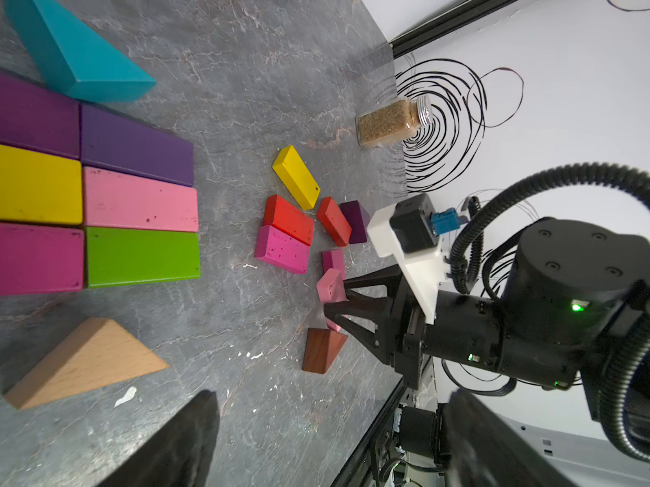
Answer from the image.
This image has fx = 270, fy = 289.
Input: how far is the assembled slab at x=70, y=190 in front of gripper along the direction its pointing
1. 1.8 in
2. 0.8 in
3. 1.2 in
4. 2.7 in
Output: 4
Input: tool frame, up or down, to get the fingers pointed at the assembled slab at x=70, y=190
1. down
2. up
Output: 2
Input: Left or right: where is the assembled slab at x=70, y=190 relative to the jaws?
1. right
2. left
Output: 2
